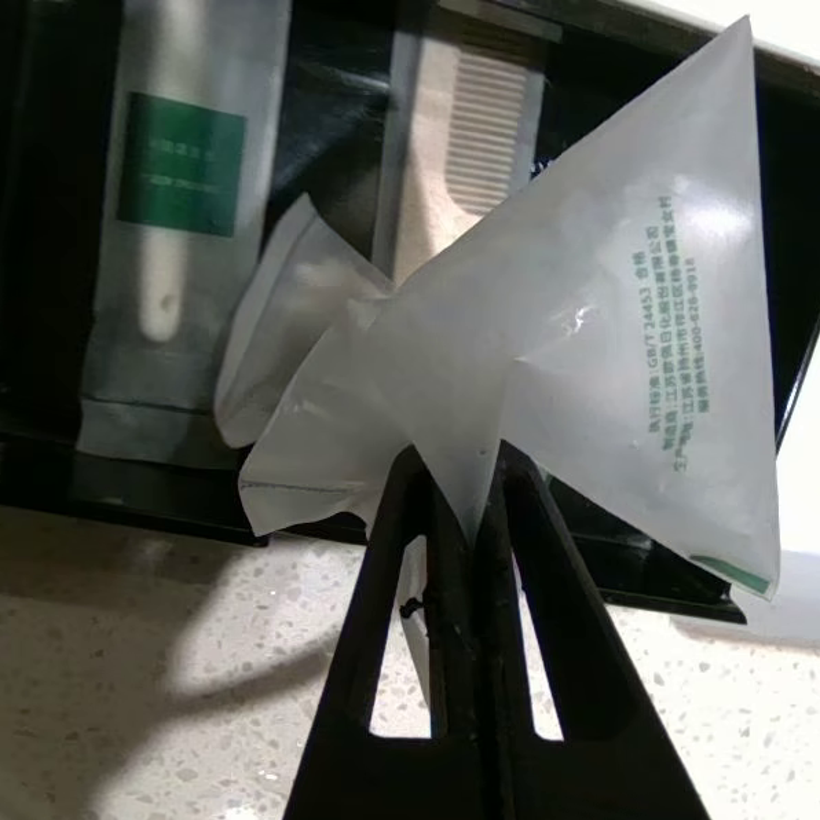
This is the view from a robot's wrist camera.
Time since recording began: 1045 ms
Distance of the wrapper at (475,145) from the lens?
9.0 inches.

Guess how far the object at (176,208) is from the lens.
8.4 inches.

Judging by the image, how wide do you think the object at (176,208) is?
1.0 inches.

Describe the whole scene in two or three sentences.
A black gripper is pinching a translucent plastic packet with green printed Chinese text. Behind it, a black tray holds other packaged items, and the tray sits on a pale speckled surface.

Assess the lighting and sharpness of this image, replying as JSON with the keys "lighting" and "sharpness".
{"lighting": "uneven, with dark shadows and bright glare", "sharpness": "slightly soft"}

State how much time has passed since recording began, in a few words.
1045 ms

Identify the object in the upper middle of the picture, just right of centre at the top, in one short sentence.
It is a comb in a translucent packet.

